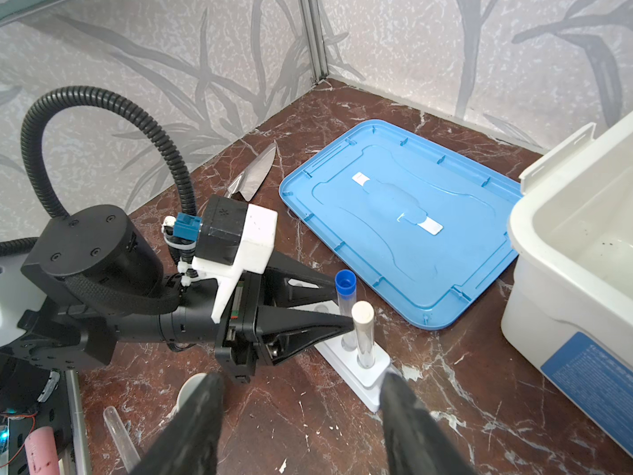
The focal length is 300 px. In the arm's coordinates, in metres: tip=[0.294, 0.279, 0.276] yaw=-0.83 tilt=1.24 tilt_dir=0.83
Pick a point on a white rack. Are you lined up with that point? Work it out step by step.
White rack: at (362, 372)
Going straight down, the gripper lands at: (365, 473)
Offset right in the picture ≈ 0.013 m
Offset up in the picture ≈ 0.067 m
Picture right, in the arm's axes = (cos(yaw), sin(yaw)) = (cos(-0.83), sin(-0.83)) = (0.675, -0.738)
Picture up, in the arm's axes = (-sin(yaw), cos(yaw)) = (0.738, 0.675)
Move = offset right * picture right + offset up * picture up = 0.013 * (0.675, -0.738) + 0.067 * (0.738, 0.675) = (0.058, 0.036) m
Target = tip + move = (0.294, 0.279) + (0.058, 0.036) = (0.352, 0.315) m
Length of the move = sqrt(0.058^2 + 0.036^2) = 0.068 m
Lined up (within 0.02 m)? 0.068 >= 0.02, so no
